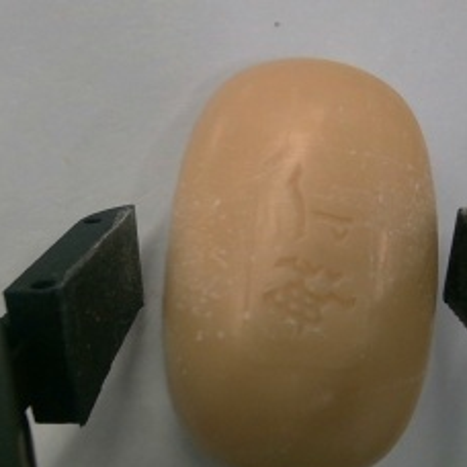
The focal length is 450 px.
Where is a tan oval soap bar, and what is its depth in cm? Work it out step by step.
Pixel: (304, 252)
Edge pixels: (166, 271), (435, 271)
Size in pixels = 435 - 166 = 269 px
Real size ≈ 4.9 cm
Depth = focal length * real size / size in pixels = 450 * 4.9 / 269 = 8.2 cm
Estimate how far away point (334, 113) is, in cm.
9.4
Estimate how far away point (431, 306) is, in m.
0.083
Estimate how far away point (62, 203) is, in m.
0.112
